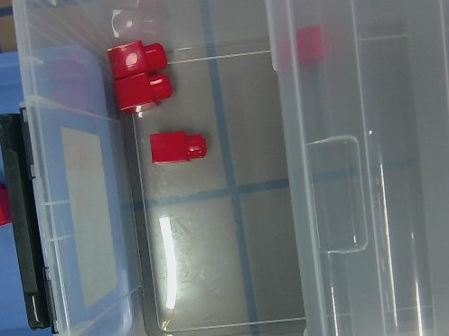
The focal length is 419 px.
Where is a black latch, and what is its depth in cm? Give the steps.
Pixel: (21, 227)
Opposite edges: (8, 113), (40, 329)
Span in the image = sqrt((40 - 8)**2 + (329 - 113)**2) = 218 px
Actual span ~ 17.4 cm
Distance from the camera = focal length * actual span / span in the image = 419 * 17.4 / 218 = 33.4 cm
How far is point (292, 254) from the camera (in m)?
0.476
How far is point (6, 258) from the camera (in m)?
0.487
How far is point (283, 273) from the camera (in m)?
0.479
